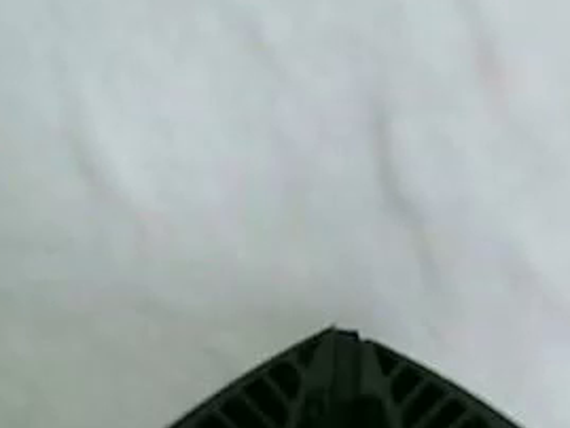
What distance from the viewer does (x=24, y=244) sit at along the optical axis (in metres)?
0.132

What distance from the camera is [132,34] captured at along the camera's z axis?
126 millimetres

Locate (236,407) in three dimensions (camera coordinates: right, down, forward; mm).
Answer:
(-5, 22, 110)

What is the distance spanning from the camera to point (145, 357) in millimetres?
131

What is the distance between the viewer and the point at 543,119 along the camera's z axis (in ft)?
0.384

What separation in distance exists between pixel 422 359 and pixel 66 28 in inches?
2.46

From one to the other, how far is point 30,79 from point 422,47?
0.051 meters

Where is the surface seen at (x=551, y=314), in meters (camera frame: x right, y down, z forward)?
(0.034, 0.013, 0.119)

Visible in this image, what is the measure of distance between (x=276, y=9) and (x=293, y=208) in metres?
0.025

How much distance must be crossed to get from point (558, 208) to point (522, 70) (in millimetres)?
18

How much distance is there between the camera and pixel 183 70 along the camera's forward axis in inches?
4.92

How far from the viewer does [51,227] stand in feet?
0.429

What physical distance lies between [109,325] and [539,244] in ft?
0.189

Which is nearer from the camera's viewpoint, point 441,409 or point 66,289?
point 441,409

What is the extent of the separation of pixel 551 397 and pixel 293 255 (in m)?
0.038

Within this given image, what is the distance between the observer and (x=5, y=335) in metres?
0.134

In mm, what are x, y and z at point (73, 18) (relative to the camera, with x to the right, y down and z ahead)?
(-27, -25, 127)

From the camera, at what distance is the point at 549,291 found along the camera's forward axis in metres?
0.119

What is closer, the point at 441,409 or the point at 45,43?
the point at 441,409

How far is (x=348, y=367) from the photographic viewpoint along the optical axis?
4.61 inches
